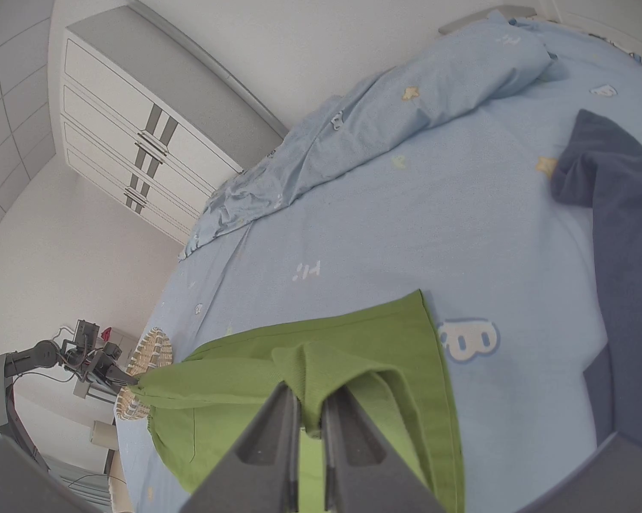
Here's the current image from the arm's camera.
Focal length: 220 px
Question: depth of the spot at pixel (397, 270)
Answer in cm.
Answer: 23.5 cm.

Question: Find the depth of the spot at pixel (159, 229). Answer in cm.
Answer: 207.3 cm.

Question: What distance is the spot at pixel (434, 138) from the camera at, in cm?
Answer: 31.9 cm.

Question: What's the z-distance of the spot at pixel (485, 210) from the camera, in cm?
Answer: 20.1 cm.

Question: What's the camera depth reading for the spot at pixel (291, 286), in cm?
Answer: 34.1 cm.

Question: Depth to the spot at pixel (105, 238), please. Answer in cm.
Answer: 184.3 cm.

